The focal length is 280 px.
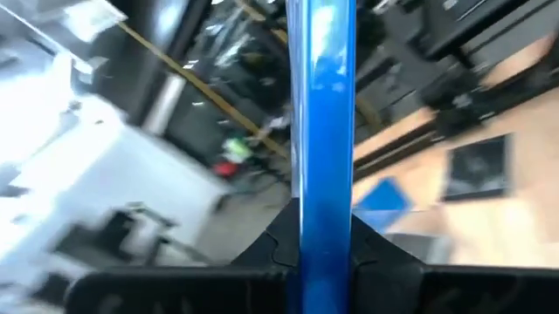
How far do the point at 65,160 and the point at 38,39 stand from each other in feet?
4.887

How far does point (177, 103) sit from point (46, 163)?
1.832 m

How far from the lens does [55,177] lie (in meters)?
3.659

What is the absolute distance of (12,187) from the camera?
3402 millimetres

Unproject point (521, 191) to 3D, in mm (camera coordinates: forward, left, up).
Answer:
(473, -406, -53)

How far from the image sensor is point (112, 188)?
399.3cm

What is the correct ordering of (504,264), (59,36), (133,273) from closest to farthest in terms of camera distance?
(133,273) < (504,264) < (59,36)

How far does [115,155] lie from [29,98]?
46.47 inches

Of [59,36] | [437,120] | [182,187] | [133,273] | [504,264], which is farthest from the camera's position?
[182,187]

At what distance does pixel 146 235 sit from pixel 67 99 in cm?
207.4

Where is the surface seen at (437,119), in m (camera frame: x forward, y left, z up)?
(0.714, -0.394, 0.103)

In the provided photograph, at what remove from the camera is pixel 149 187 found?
4.270m

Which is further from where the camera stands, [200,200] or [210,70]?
[200,200]

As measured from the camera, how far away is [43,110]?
135.33 inches

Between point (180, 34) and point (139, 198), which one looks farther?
point (139, 198)

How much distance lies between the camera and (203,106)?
3972 mm

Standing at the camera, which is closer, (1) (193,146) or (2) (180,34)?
(2) (180,34)

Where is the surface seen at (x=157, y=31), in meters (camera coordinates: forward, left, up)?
(3.601, 1.597, 1.652)

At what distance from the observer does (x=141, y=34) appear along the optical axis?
143.96 inches

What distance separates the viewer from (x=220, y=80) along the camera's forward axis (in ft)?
12.140

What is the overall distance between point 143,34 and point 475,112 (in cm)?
406.2

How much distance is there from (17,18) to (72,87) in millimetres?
874

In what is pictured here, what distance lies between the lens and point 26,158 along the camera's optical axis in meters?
3.505
